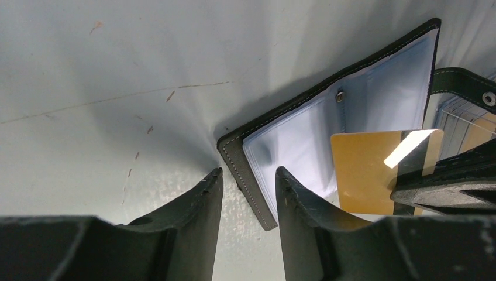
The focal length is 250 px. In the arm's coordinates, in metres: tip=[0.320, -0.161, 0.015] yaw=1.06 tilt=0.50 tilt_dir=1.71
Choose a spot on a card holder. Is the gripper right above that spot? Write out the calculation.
Card holder: pixel (230, 144)
Going straight down, the gripper lands at: (244, 168)
Offset right in the picture: about -0.007 m
Offset up in the picture: about 0.019 m
Picture right, in the arm's axes = (cos(yaw), sin(yaw)) = (cos(1.06), sin(1.06)) = (0.489, 0.872)
Picture up, in the arm's axes = (-sin(yaw), cos(yaw)) = (-0.872, 0.489)
Move = offset right * picture right + offset up * picture up = -0.007 * (0.489, 0.872) + 0.019 * (-0.872, 0.489) = (-0.020, 0.003) m
New position = tip + move = (0.320, -0.161) + (-0.020, 0.003) = (0.300, -0.158) m
Distance to move = sqrt((-0.020)^2 + 0.003^2) = 0.02022 m
Lined up (within 0.02 m)? 0.02022 >= 0.02, so no
